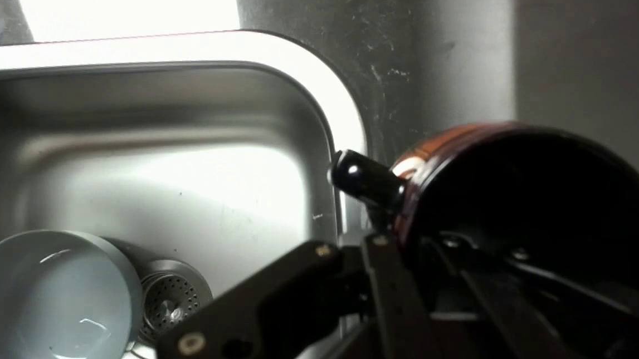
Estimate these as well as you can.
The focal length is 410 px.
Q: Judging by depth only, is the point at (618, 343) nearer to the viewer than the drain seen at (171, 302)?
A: yes
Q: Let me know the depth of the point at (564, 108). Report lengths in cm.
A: 32.3 cm
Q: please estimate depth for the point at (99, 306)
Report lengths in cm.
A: 45.5 cm
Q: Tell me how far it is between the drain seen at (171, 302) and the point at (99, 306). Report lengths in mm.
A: 78 mm
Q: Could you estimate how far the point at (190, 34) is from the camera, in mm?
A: 334 mm
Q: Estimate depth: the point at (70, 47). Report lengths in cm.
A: 33.5 cm
